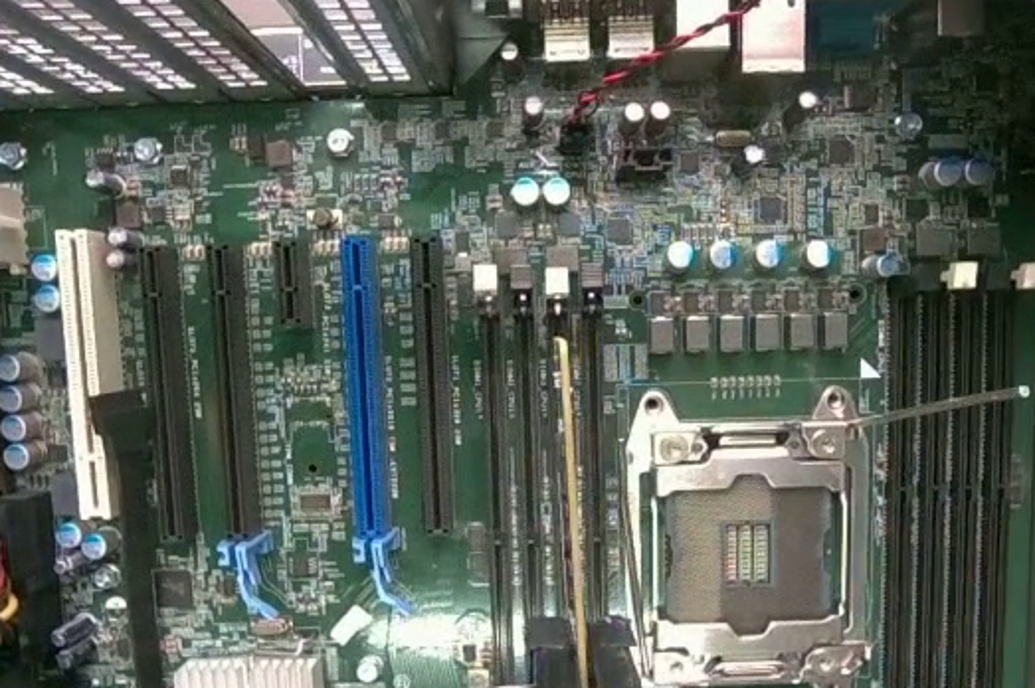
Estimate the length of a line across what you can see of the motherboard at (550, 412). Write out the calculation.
True size ~ 31.9 cm
Opposite edges: (11, 445), (1033, 383)
Apparent size = sqrt((1033 - 11)**2 + (445 - 383)**2) = 1024 px
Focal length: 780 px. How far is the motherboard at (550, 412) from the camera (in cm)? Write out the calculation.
Distance from the camera = focal length * true size / apparent size = 780 * 31.9 / 1024 = 24.3 cm
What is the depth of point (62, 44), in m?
0.187
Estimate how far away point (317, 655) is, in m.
0.252
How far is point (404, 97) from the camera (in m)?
0.237
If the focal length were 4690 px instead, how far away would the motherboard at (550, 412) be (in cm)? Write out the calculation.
Distance from the camera = focal length * true size / apparent size = 4690 * 31.9 / 1024 = 146.1 cm
